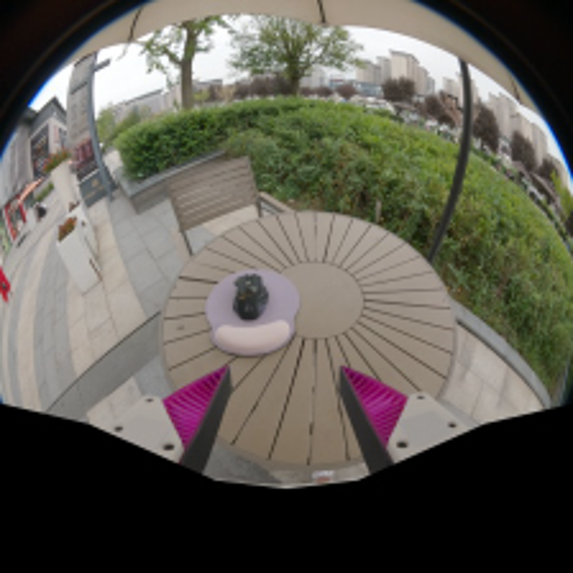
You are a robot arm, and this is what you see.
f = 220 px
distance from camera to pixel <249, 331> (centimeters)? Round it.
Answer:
47 centimeters.
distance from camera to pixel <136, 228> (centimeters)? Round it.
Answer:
226 centimeters.
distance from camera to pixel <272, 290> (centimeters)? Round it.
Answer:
58 centimeters.
